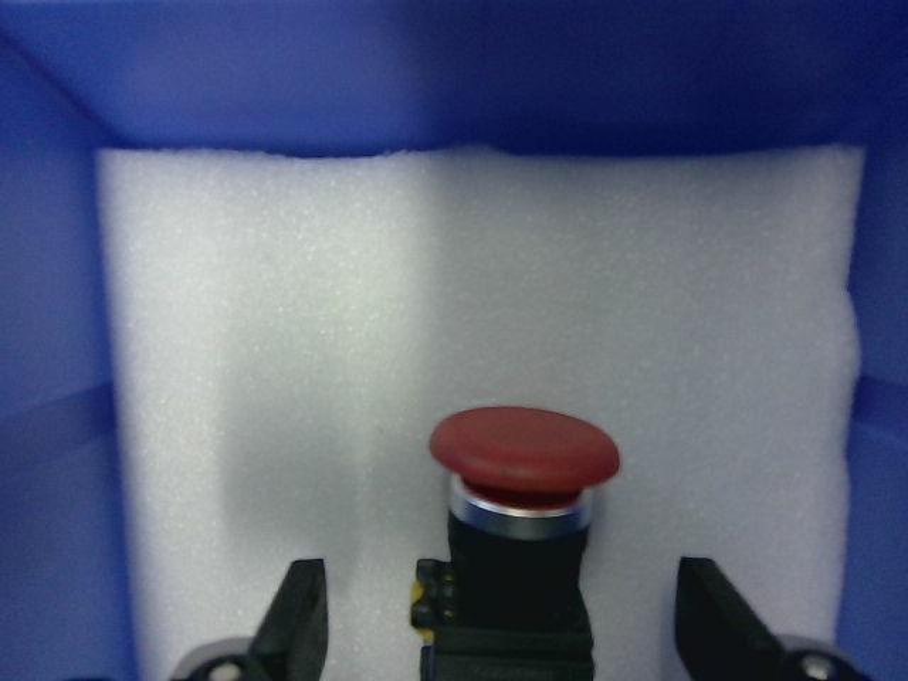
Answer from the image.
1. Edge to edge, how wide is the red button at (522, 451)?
0.037 meters
